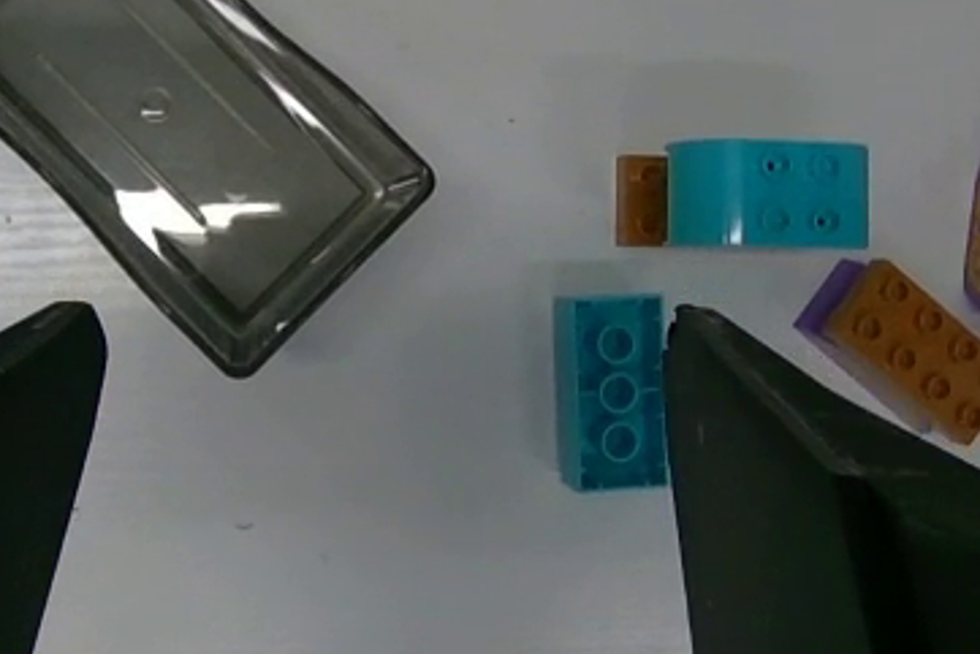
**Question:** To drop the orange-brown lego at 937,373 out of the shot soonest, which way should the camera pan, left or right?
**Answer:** left

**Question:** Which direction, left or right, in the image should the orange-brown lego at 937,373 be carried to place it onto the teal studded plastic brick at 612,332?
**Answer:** left

